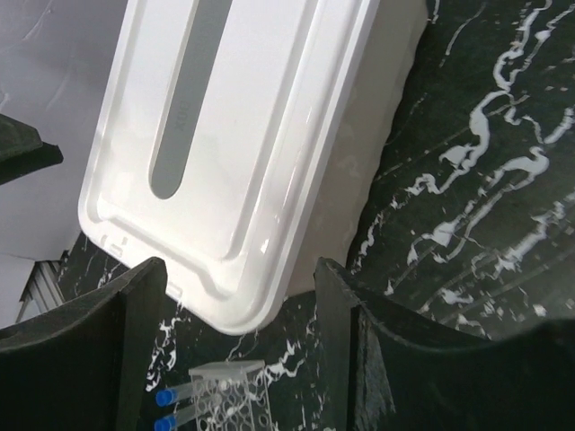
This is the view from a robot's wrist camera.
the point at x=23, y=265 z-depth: 63.9 centimetres
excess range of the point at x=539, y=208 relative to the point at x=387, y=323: 19.8 centimetres
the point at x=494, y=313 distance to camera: 28.9 centimetres
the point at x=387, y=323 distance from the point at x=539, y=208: 25.1 centimetres
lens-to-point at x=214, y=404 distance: 41.3 centimetres
